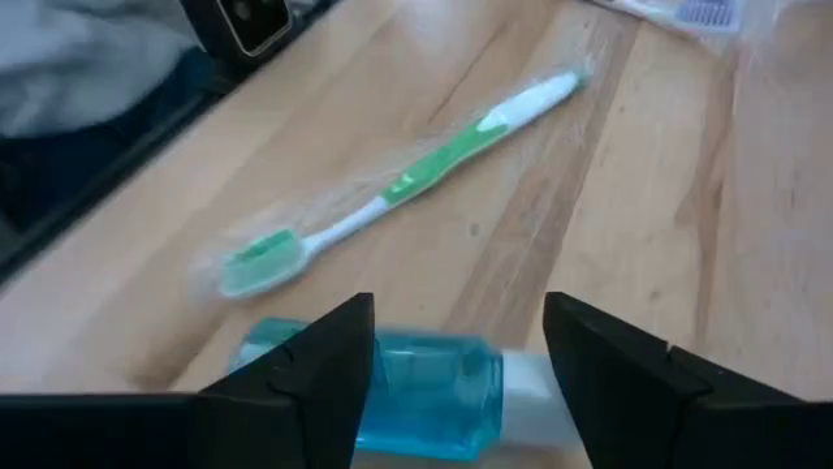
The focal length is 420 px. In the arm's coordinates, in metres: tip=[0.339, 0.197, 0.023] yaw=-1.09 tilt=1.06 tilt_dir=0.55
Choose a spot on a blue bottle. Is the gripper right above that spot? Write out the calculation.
Blue bottle: at (461, 396)
Going straight down, the gripper lands at: (461, 329)
Offset right in the image ≈ -0.001 m
Offset up in the image ≈ -0.019 m
Image right, in the arm's axes = (cos(yaw), sin(yaw)) = (cos(-1.09), sin(-1.09)) = (0.462, -0.887)
Image up, in the arm's axes = (-sin(yaw), cos(yaw)) = (0.887, 0.462)
Move = offset right · image right + offset up · image up = -0.001 · (0.462, -0.887) + (-0.019) · (0.887, 0.462) = (-0.017, -0.008) m
Goal = tip + move = (0.339, 0.197) + (-0.017, -0.008) = (0.322, 0.189) m
Length of the move = √((-0.017)² + (-0.008)²) = 0.019 m
Lined up (within 0.02 m)? 0.019 < 0.02, so yes
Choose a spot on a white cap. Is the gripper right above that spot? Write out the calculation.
White cap: at (536, 425)
Going straight down, the gripper lands at: (461, 329)
Offset right in the image ≈ 0.018 m
Offset up in the image ≈ -0.023 m
Image right, in the arm's axes = (cos(yaw), sin(yaw)) = (cos(-1.09), sin(-1.09)) = (0.462, -0.887)
Image up, in the arm's axes = (-sin(yaw), cos(yaw)) = (0.887, 0.462)
Move = offset right · image right + offset up · image up = 0.018 · (0.462, -0.887) + (-0.023) · (0.887, 0.462) = (-0.012, -0.027) m
Goal = tip + move = (0.339, 0.197) + (-0.012, -0.027) = (0.327, 0.170) m
Length of the move = √((-0.012)² + (-0.027)²) = 0.030 m
Lined up (within 0.02 m)? 0.030 ≥ 0.02, so no
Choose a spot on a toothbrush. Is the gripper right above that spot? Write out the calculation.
Toothbrush: at (258, 267)
Going straight down, the gripper lands at: (461, 329)
Offset right in the image ≈ -0.067 m
Offset up in the image ≈ 0.028 m
Image right, in the arm's axes = (cos(yaw), sin(yaw)) = (cos(-1.09), sin(-1.09)) = (0.462, -0.887)
Image up, in the arm's axes = (-sin(yaw), cos(yaw)) = (0.887, 0.462)
Move = offset right · image right + offset up · image up = -0.067 · (0.462, -0.887) + 0.028 · (0.887, 0.462) = (-0.006, 0.072) m
Goal = tip + move = (0.339, 0.197) + (-0.006, 0.072) = (0.333, 0.269) m
Length of the move = √((-0.006)² + 0.072²) = 0.072 m
Lined up (within 0.02 m)? 0.072 ≥ 0.02, so no
